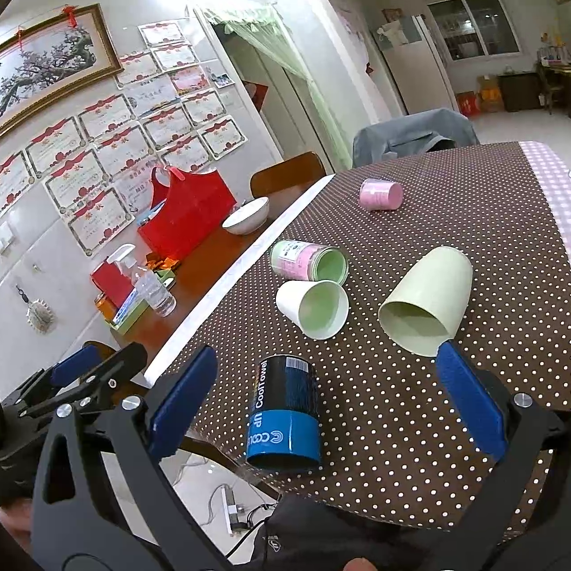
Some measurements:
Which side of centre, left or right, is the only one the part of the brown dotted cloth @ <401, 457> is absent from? Left.
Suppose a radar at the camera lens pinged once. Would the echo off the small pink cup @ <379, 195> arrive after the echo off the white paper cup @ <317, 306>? Yes.
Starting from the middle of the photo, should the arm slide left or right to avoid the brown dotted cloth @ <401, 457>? Left.
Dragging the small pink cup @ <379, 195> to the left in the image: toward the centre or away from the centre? Toward the centre.
